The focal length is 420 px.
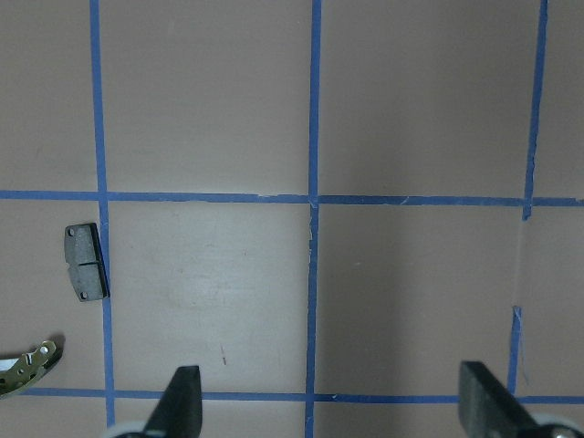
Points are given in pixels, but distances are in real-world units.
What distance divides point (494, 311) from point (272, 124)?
0.34 meters

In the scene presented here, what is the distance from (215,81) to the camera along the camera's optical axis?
46.7 cm

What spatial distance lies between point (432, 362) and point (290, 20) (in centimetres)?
42.4

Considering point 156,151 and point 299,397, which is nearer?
point 156,151

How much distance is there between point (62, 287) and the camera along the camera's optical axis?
0.50 metres

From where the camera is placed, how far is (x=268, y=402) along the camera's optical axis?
20.19 inches

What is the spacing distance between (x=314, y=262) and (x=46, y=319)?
0.33 m

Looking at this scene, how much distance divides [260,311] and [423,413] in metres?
0.23

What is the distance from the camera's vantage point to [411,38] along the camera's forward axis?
1.508 ft

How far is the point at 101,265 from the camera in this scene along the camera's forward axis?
48.7 centimetres

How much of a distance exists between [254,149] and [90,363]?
1.061 ft

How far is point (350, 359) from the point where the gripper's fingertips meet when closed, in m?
0.37

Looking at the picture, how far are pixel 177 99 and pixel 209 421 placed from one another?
0.38 m

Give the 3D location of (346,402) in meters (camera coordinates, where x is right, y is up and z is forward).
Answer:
(0.063, -0.221, 0.512)

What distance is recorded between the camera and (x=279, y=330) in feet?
1.65

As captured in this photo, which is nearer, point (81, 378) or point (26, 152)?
point (26, 152)

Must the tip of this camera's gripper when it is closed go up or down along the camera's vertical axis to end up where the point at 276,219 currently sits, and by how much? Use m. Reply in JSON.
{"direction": "up", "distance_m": 0.059}

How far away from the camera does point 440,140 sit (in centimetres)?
47.3

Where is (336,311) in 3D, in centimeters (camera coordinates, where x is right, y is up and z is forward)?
(4.9, -10.7, 49.8)

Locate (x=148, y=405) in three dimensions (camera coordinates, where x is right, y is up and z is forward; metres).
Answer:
(-0.178, -0.225, 0.515)

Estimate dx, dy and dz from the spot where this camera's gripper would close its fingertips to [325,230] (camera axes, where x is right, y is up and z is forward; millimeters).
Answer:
(23, 46, 326)

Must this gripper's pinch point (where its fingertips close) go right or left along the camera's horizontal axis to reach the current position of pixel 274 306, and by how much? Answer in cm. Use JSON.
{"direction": "left", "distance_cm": 3.6}

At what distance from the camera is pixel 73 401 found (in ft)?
1.69

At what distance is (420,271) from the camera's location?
492 millimetres
